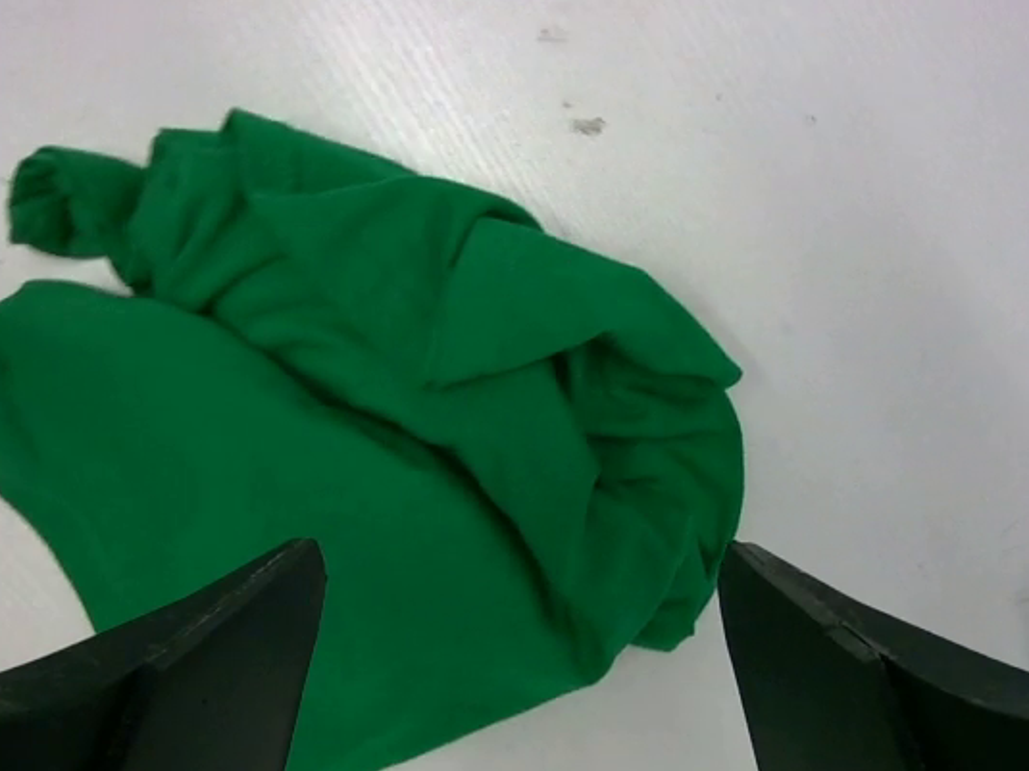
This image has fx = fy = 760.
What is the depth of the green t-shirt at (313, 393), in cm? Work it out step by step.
Actual size: about 28.9 cm
Edges: (65, 150), (603, 676)
Size in pixels = sqrt((603 - 65)^2 + (676 - 150)^2) = 752 px
Depth = focal length * actual size / size in pixels = 760 * 28.9 / 752 = 29.2 cm
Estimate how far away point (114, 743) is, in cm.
7.5
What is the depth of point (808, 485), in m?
0.34
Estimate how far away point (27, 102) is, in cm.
29.4
